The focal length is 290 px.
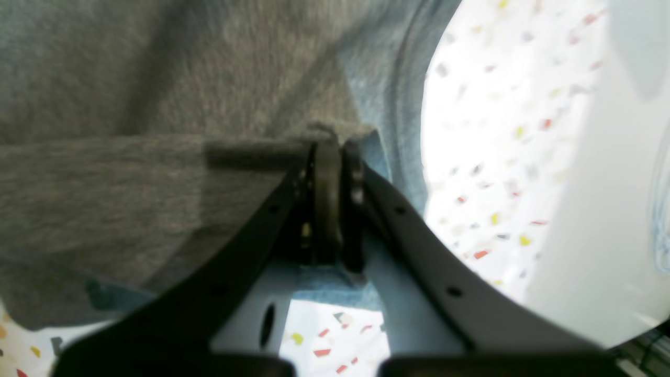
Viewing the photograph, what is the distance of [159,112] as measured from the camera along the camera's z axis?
5.70 inches

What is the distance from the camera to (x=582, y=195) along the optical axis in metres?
0.261

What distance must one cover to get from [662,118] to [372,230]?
36.4 cm

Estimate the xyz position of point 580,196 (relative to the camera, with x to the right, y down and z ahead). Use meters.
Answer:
(0.225, 0.007, 0.261)

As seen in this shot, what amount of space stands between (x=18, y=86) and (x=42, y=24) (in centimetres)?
3.0

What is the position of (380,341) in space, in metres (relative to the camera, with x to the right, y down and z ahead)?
(0.038, 0.126, 0.236)

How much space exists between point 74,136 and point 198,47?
0.071 metres

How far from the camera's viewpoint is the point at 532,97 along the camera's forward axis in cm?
21.4

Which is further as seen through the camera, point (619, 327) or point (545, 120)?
point (619, 327)

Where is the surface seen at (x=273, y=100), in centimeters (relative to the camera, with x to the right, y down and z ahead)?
(-3.4, -4.9, 16.0)

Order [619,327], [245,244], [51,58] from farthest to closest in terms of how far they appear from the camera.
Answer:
[619,327], [51,58], [245,244]

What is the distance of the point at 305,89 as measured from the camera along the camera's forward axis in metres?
0.164

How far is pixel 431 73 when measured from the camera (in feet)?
0.611

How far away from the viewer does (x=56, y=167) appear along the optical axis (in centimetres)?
12.5

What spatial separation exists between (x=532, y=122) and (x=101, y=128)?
27.8cm

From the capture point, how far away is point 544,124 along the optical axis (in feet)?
0.735

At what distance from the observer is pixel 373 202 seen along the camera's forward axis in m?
0.089

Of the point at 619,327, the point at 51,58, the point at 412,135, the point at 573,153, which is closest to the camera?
the point at 51,58

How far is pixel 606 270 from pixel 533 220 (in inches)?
6.01

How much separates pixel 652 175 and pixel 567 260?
5.00 inches

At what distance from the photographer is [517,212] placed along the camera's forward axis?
0.240 m

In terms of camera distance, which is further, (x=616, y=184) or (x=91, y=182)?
(x=616, y=184)
